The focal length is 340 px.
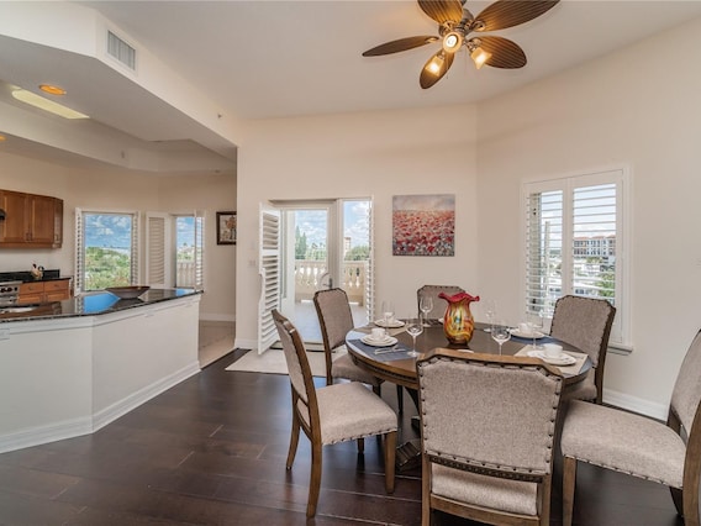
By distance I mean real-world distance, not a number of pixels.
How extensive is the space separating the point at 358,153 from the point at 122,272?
5145 mm

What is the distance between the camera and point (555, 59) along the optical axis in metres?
3.28

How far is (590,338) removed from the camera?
2.50 metres

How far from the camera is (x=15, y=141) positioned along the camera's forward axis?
174 inches

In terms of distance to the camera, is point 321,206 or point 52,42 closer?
point 52,42

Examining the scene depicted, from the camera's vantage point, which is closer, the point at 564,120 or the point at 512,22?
the point at 512,22

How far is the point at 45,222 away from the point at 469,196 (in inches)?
253

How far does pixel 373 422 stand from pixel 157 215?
249 inches

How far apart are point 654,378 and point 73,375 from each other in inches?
184

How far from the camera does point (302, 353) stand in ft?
5.54

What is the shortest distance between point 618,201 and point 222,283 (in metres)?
6.22

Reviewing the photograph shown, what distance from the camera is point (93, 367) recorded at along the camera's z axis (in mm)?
2588

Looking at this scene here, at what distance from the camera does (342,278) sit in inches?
188

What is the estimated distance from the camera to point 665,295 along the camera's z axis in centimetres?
284

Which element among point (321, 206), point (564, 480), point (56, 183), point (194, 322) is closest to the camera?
point (564, 480)

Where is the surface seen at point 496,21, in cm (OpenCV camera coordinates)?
(90, -149, 210)

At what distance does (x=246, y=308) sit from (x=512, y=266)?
354cm

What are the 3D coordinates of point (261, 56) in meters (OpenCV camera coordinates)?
(-0.85, -1.97, 3.22)

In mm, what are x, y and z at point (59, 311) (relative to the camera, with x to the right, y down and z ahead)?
(-2206, 370, 2537)

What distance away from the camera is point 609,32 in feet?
9.39

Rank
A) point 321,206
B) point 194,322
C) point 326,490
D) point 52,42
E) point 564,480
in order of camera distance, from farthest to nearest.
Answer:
point 321,206
point 194,322
point 52,42
point 326,490
point 564,480

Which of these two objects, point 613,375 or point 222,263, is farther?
point 222,263

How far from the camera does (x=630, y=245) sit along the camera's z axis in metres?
3.00
